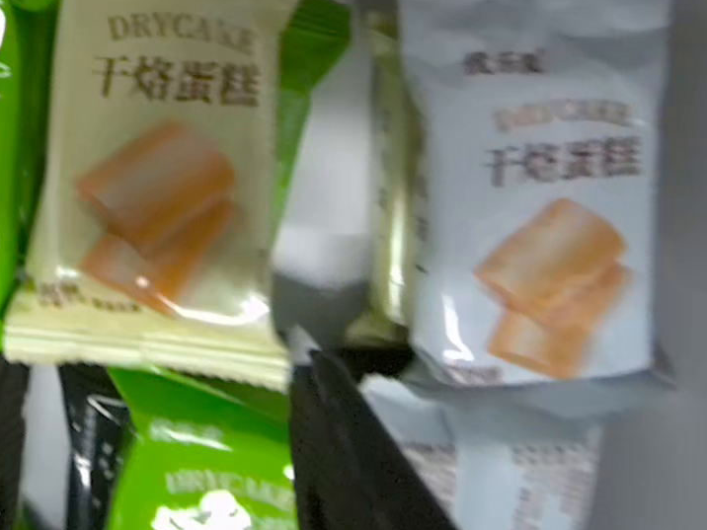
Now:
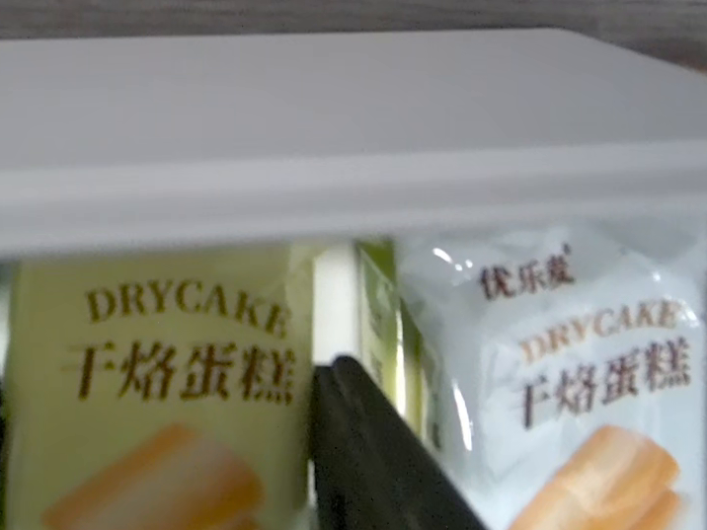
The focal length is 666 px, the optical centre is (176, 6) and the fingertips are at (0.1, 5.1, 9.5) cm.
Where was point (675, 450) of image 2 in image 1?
[624, 230]
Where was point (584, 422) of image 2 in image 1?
[545, 191]
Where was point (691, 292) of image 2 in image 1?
[646, 101]
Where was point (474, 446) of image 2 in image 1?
[452, 194]
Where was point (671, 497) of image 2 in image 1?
[619, 270]
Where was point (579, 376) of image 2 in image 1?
[543, 151]
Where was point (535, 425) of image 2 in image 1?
[504, 185]
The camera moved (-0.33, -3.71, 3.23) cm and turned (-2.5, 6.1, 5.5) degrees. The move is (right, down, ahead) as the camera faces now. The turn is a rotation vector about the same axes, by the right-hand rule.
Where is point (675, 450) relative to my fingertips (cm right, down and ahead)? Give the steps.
Same point in image 1: (624, 230)
Lens distortion: small
Without the rotation = (624, 230) rotated by (2.5, -6.1, -5.5) degrees = (539, 148)
Disparity in y = 148 - 450 = -302 px
Pixels from centre = 148 - 6 = 142 px
Depth = (focal length × move down - pixels from centre × move ahead) / disparity = (666 × (-3.71) - 142 × 3.23) / (-302) = (-2470.86 - 458.66) / (-302) = -2929.52 / (-302) = 9.7 cm
Right of the camera ≈ 7.3 cm
Down from the camera ≈ 6.0 cm
Offset = (right, down, depth) - fingertips = (7.3, 6.0, 9.7) - (0.1, 5.1, 9.5) = (7.2, 0.9, 0.2) cm
Would the fingertips close on that exact spot? no
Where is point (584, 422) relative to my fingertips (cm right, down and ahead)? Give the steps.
Same point in image 1: (545, 191)
Lens distortion: small
Without the rotation = (545, 191) rotated by (2.5, -6.1, -5.5) degrees = (468, 121)
Disparity in y = 121 - 422 = -301 px
Pixels from centre = 121 - 6 = 115 px
Depth = (focal length × move down - pixels from centre × move ahead) / disparity = (666 × (-3.71) - 115 × 3.23) / (-301) = (-2470.86 - 371.45) / (-301) = -2842.31 / (-301) = 9.4 cm
Right of the camera ≈ 5.8 cm
Down from the camera ≈ 5.5 cm
Offset = (right, down, depth) - fingertips = (5.8, 5.5, 9.4) - (0.1, 5.1, 9.5) = (5.7, 0.4, -0.1) cm
Would the fingertips close on that exact spot? no
